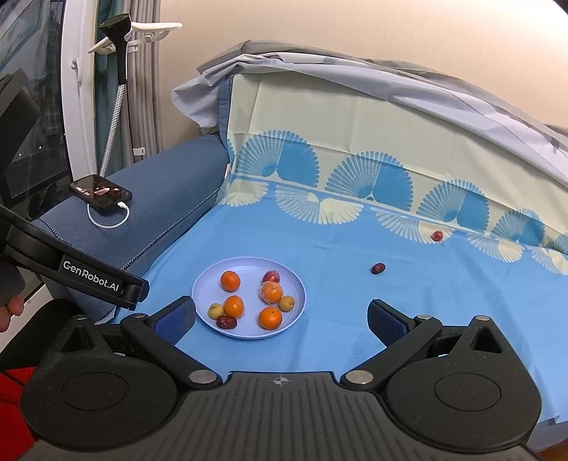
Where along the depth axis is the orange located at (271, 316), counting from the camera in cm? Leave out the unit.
40.2
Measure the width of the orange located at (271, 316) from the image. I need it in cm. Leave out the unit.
3.7
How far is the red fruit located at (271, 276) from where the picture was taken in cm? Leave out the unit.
48.9
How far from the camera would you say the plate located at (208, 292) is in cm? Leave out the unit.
46.1
